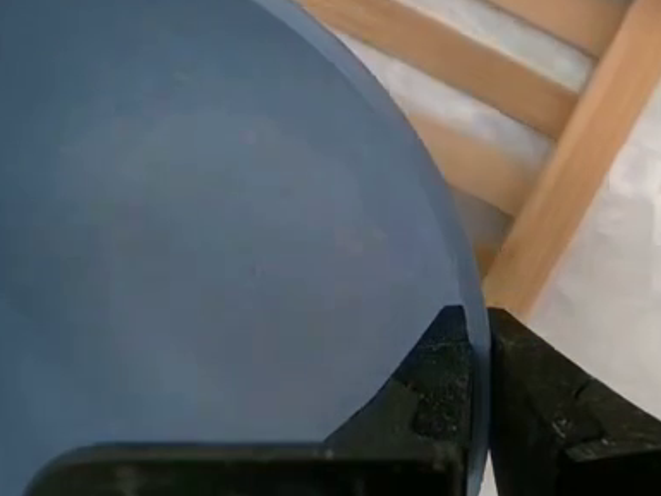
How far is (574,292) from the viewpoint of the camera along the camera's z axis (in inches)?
6.65

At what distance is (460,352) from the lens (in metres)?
0.081

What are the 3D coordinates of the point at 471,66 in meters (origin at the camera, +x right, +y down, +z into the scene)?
(0.043, -0.055, 0.163)

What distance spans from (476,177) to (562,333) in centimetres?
5.8

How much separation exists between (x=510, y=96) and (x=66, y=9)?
115 millimetres

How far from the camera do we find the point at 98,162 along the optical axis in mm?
134

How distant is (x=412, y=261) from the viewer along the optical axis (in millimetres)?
111

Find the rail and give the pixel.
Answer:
(598, 114)

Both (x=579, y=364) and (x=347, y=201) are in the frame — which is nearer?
(x=347, y=201)

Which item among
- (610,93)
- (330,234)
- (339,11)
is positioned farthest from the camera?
(339,11)

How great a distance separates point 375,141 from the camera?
10.5cm

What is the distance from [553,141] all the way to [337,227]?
82mm

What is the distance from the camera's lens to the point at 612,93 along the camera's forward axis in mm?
146

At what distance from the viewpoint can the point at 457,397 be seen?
6.8cm

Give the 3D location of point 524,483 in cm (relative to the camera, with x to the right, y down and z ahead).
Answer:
(2.5, 3.0, 6.9)

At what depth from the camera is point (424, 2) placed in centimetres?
16.4

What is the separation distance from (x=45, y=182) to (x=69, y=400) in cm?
5.6

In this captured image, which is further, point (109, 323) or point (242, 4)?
point (109, 323)
